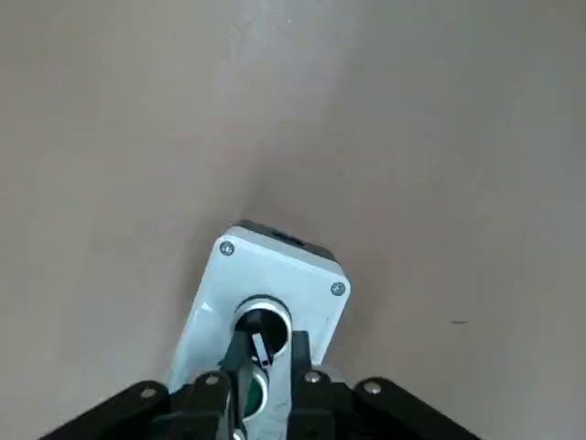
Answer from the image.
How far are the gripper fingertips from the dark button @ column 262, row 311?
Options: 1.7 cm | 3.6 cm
1.7 cm
